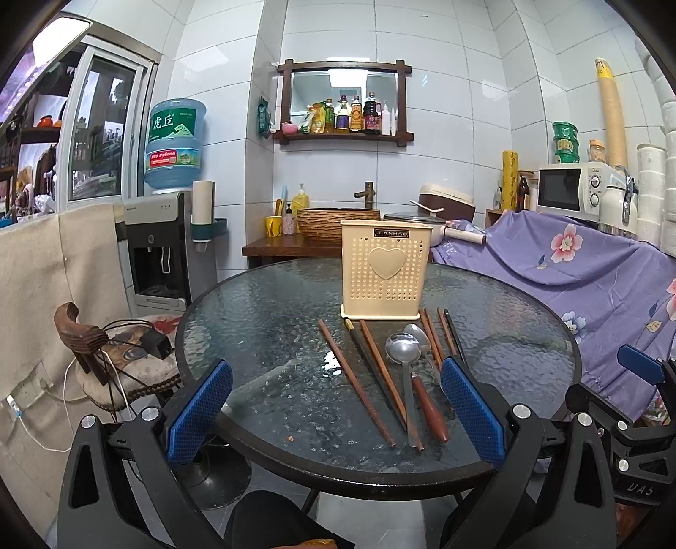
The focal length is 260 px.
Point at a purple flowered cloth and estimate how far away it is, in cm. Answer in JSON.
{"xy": [554, 254], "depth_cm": 72.6}
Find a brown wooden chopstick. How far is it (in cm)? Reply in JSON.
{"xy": [391, 441], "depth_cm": 19.4}
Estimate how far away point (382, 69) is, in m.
1.109
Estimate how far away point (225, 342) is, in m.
0.345
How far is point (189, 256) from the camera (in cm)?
88.8
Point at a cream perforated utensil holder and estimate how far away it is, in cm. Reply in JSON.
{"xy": [383, 254], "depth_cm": 38.6}
